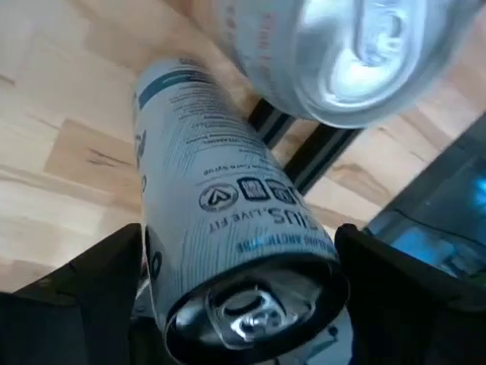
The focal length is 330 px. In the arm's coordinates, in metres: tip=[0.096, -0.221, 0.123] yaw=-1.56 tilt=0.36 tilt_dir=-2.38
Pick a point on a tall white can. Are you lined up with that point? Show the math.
Tall white can: at (216, 204)
Going straight down, the gripper lands at: (242, 239)
Gap right in the picture ≈ -0.011 m
Gap up in the picture ≈ 0.020 m
Picture right, in the arm's axes = (cos(yaw), sin(yaw)) = (cos(-1.56), sin(-1.56)) = (0.011, -1.000)
Picture up, in the arm's axes = (-sin(yaw), cos(yaw)) = (1.000, 0.011)
Move = gap right × picture right + gap up × picture up = -0.011 × (0.011, -1.000) + 0.020 × (1.000, 0.011) = (0.020, 0.011) m
Target = tip + move = (0.096, -0.221) + (0.020, 0.011) = (0.116, -0.210) m
Length of the move = √(0.020² + 0.011²) = 0.023 m
Lined up (within 0.02 m)? 0.023 ≥ 0.02, so no
